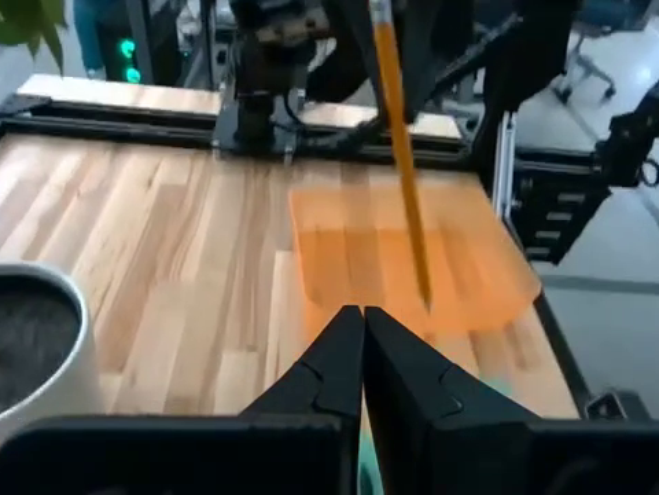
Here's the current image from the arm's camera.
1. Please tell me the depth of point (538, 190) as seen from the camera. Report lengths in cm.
74.2 cm.
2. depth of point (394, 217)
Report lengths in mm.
605 mm.
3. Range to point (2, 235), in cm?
51.2 cm.
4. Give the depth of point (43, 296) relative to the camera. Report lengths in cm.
32.5 cm.
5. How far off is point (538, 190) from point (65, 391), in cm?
71.9 cm.
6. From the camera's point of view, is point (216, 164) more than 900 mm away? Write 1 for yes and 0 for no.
0
